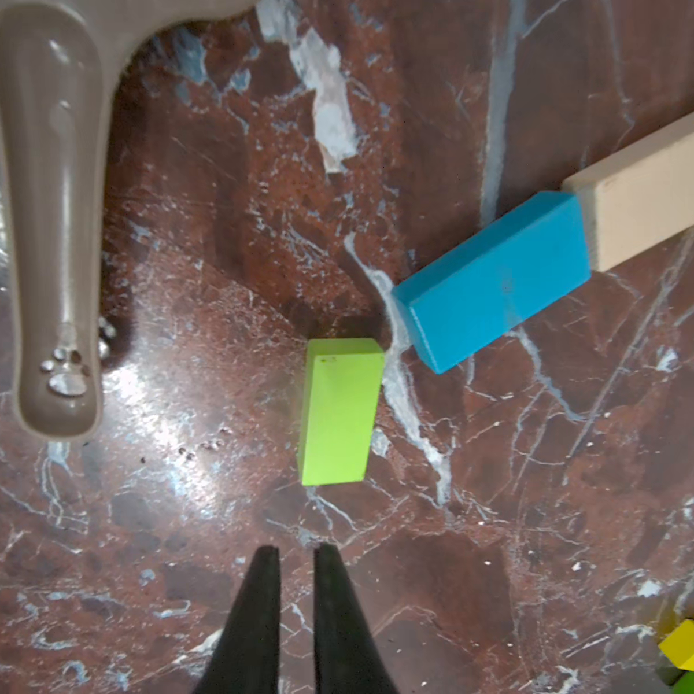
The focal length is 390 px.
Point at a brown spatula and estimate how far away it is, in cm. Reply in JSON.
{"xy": [54, 240], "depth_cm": 8.8}
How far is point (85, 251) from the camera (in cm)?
9.0
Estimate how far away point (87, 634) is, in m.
0.17
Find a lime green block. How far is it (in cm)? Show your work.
Position in the image: (340, 413)
Edges: (336, 483), (346, 338)
Span in pixels = √((346 - 336)² + (483 - 338)²) = 145 px
Physical span ≈ 5.2 cm
Depth = focal length · physical span / span in pixels = 390 · 5.2 / 145 = 14.0 cm
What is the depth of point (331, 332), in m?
0.13
